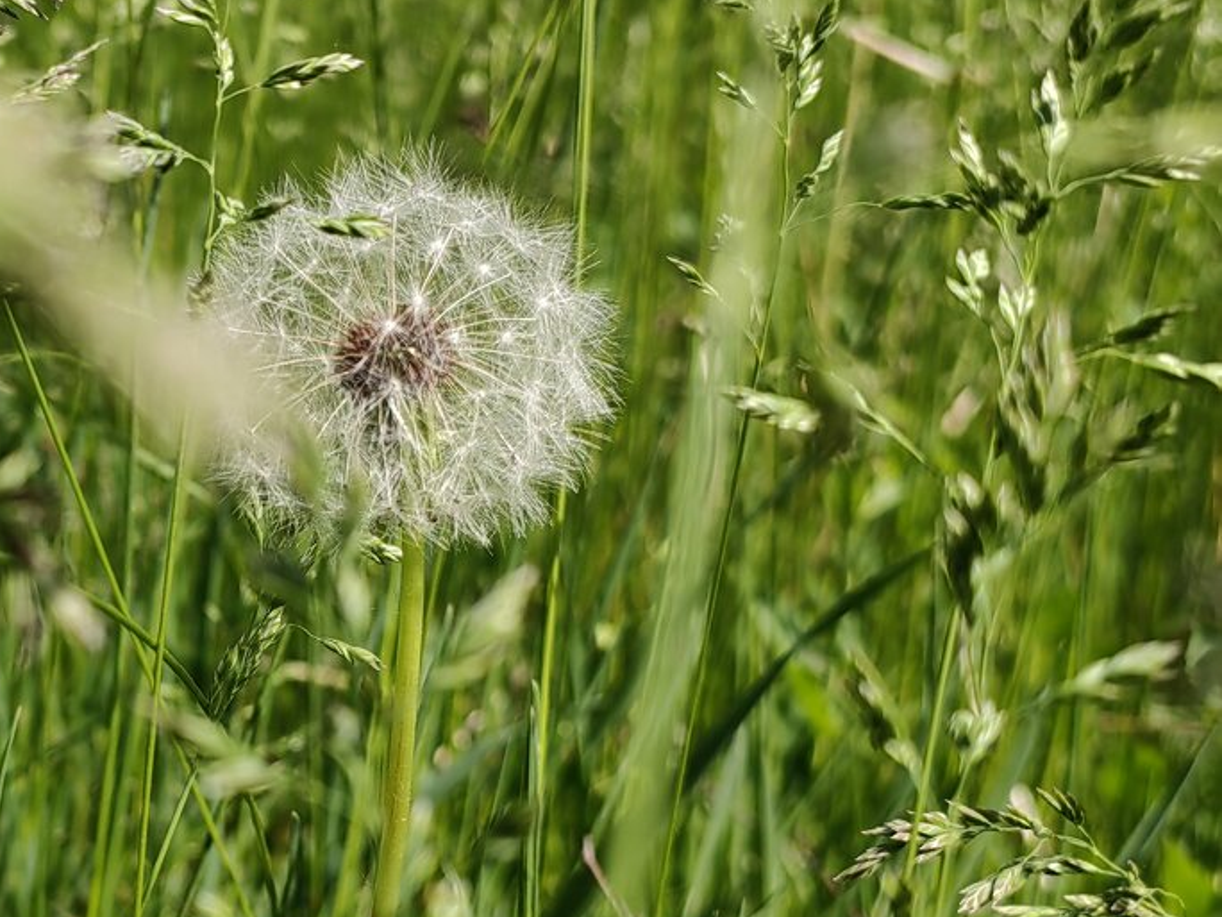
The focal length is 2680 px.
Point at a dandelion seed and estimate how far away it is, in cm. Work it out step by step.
Pixel: (410, 358)
Edges: (245, 227), (570, 485)
Size in pixels = sqrt((570 - 245)^2 + (485 - 227)^2) = 415 px
Actual size ≈ 4.7 cm
Depth = focal length * actual size / size in pixels = 2680 * 4.7 / 415 = 30.4 cm
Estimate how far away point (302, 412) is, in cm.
29.4
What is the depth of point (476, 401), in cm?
30.0
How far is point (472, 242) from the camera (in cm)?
31.4
